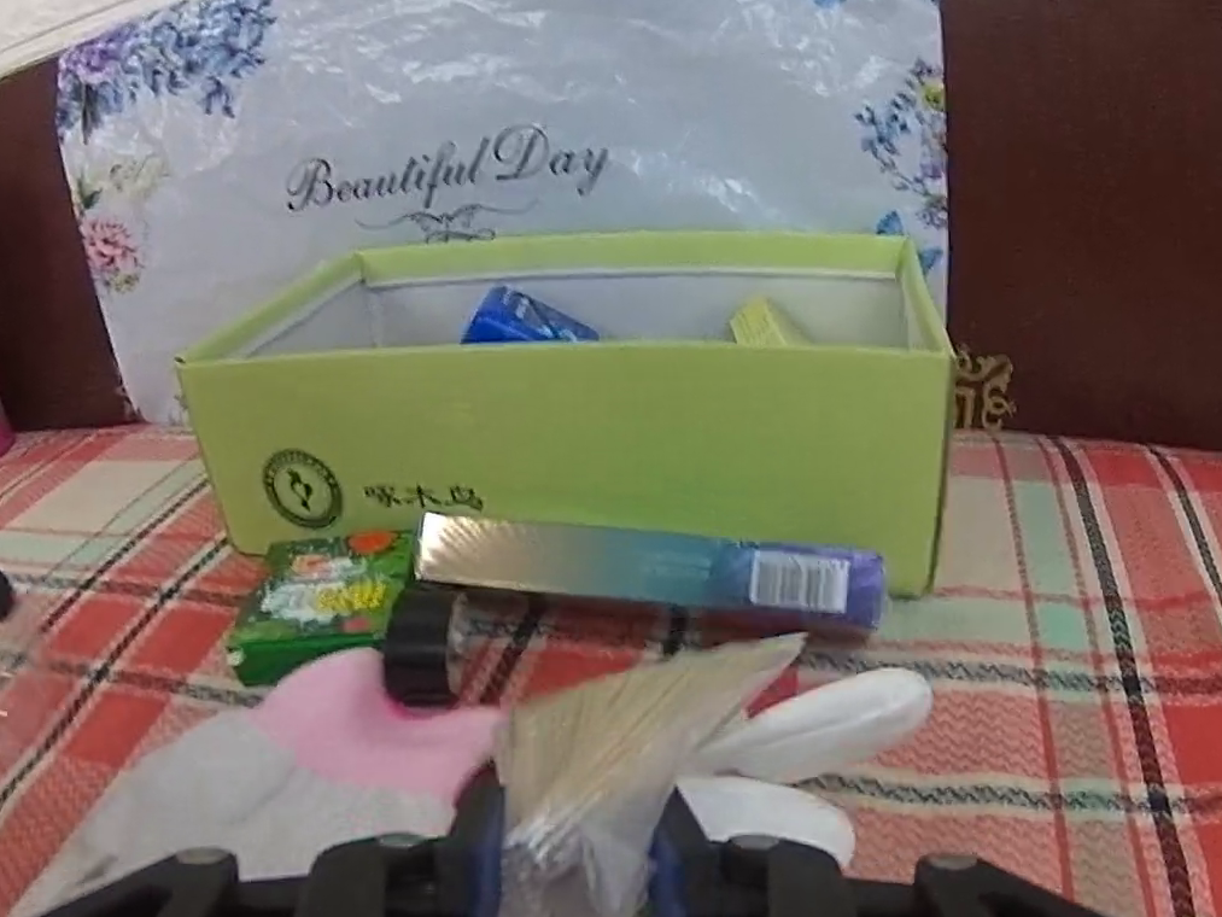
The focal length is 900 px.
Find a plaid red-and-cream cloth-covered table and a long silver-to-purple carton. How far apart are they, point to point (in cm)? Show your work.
Plaid red-and-cream cloth-covered table: pixel (1171, 672), depth ~ 24.7 cm
Long silver-to-purple carton: pixel (653, 570), depth ~ 26.7 cm
Gap across the image ~ 17.7 cm
Depth gap = 26.7 - 24.7 = 2.0 cm
Total distance = sqrt(gap across the image**2 + depth gap**2) = sqrt(17.7**2 + 2.0**2) = 17.8 cm
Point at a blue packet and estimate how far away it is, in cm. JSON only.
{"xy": [526, 319], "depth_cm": 37.6}
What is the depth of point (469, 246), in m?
0.417
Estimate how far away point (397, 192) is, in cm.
41.2
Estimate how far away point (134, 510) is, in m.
0.410
